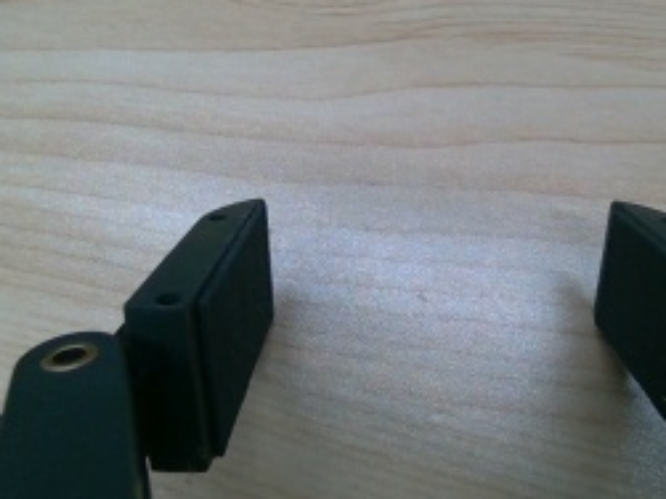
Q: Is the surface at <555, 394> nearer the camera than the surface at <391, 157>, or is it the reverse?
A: the surface at <555, 394>
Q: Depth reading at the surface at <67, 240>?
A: around 12.2 cm
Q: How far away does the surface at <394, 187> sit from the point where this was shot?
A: around 12.2 cm
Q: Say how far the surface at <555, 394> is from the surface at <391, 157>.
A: around 5.8 cm
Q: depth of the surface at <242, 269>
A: around 8.1 cm
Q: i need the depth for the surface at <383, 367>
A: around 10.6 cm
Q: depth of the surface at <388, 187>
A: around 12.2 cm
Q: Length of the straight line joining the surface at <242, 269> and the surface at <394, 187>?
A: around 5.0 cm
